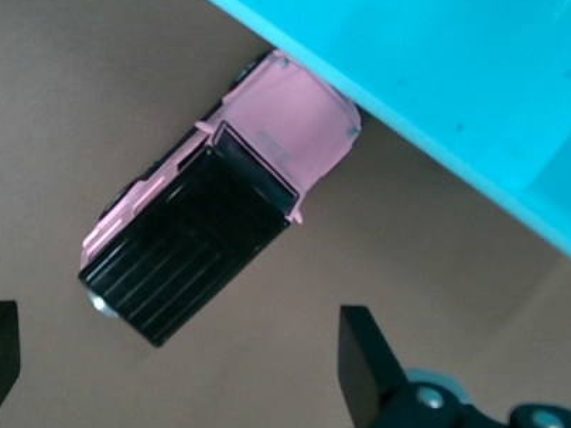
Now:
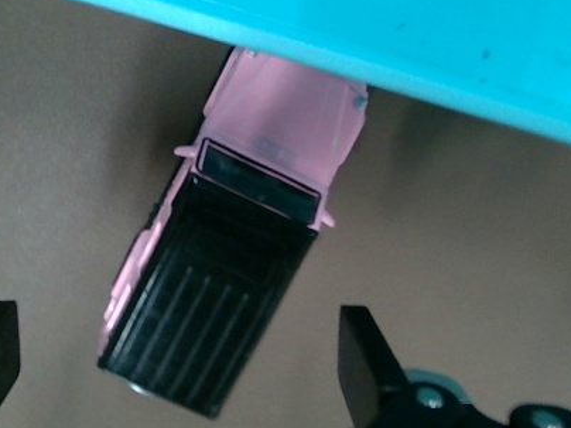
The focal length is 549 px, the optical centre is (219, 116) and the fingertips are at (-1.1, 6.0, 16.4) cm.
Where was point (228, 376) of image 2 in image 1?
[181, 315]
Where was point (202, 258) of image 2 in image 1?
[194, 215]
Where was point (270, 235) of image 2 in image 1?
[253, 213]
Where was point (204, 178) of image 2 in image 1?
[216, 152]
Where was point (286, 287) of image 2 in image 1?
[251, 258]
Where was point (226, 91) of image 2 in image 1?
[252, 88]
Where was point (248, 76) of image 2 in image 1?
[273, 81]
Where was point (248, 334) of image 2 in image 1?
[209, 286]
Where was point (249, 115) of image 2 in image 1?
[263, 113]
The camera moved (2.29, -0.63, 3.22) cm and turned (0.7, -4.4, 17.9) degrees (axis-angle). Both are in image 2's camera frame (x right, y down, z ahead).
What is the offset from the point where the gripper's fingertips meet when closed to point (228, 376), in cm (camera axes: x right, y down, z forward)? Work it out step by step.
Match in image 1: (181, 315)
Lens distortion: small
With the camera's turn undone = (181, 315) rotated by (-0.7, 4.4, -17.9) degrees = (287, 318)
Parallax in x = 287 - 228 = 59 px
Pixels from centre = 287 - 219 = 68 px
Depth = (focal length × move right - pixels from centre × move ahead) / parallax = (549 × 2.29 - 68 × 3.22) / 59 = (1257.21 - 218.96) / 59 = 1038.25 / 59 = 17.6 cm
Right of the camera = (x - centre x) × depth / focal length = (228 - 219) × 17.6 / 549 = 0.3 cm
Down from the camera = (y - centre y) × depth / focal length = (376 - 116) × 17.6 / 549 = 8.3 cm
From the fingertips = (right, down, depth) - fingertips = (0.3, 8.3, 17.6) - (-1.1, 6.0, 16.4) = (1.4, 2.3, 1.2) cm
If I closed now, would that point be between the fingertips? no
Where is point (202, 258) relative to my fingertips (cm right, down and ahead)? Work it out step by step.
Match in image 1: (194, 215)
Lens distortion: small
With the camera's turn undone = (194, 215) rotated by (-0.7, 4.4, -17.9) degrees = (268, 218)
Parallax in x = 268 - 202 = 66 px
Pixels from centre = 268 - 219 = 49 px
Depth = (focal length × move right - pixels from centre × move ahead) / parallax = (549 × 2.29 - 49 × 3.22) / 66 = (1257.21 - 157.78) / 66 = 1099.43 / 66 = 16.7 cm
Right of the camera = (x - centre x) × depth / focal length = (202 - 219) × 16.7 / 549 = -0.5 cm
Down from the camera = (y - centre y) × depth / focal length = (258 - 116) × 16.7 / 549 = 4.3 cm
From the fingertips = (right, down, depth) - fingertips = (-0.5, 4.3, 16.7) - (-1.1, 6.0, 16.4) = (0.6, -1.7, 0.3) cm
If I closed now, would that point be between the fingertips? maybe
